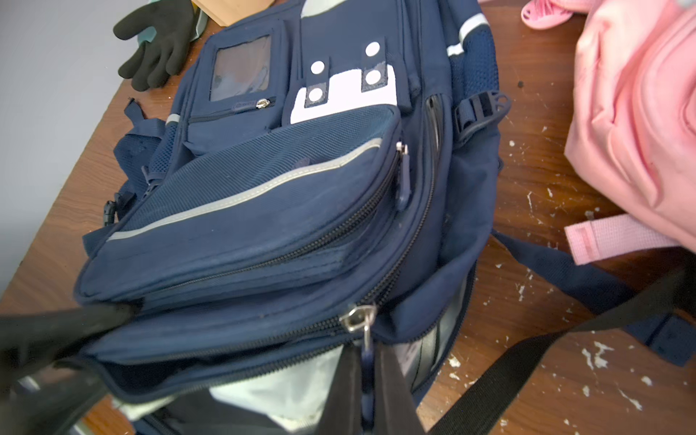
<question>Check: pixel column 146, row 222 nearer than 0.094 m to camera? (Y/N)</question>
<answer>N.</answer>
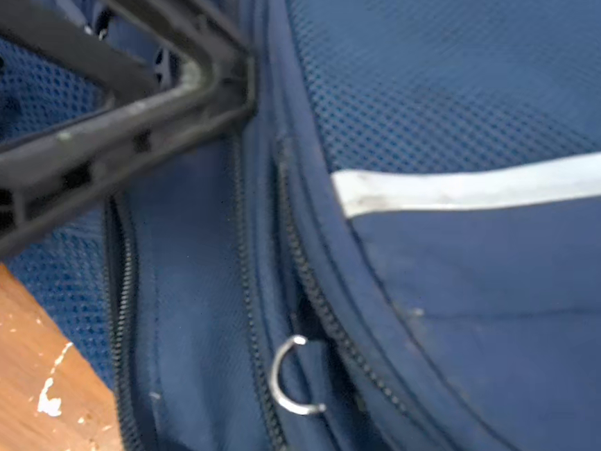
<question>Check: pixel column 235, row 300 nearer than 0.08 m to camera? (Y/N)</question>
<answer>N.</answer>
